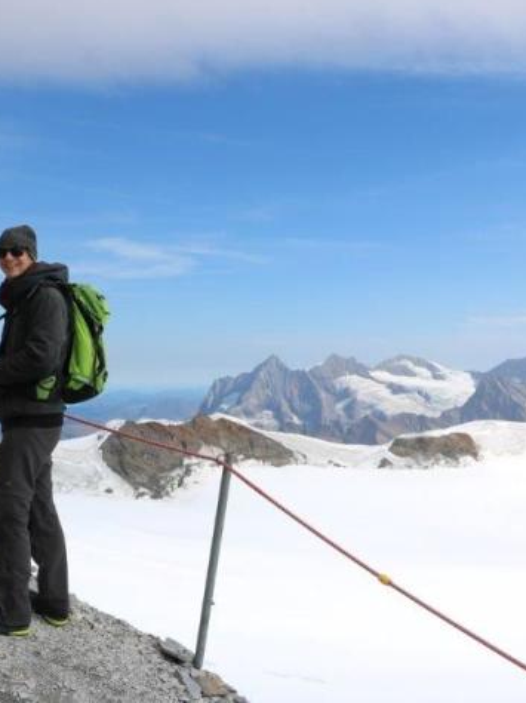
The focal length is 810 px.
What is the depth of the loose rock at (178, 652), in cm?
604.5
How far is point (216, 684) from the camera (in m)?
5.68
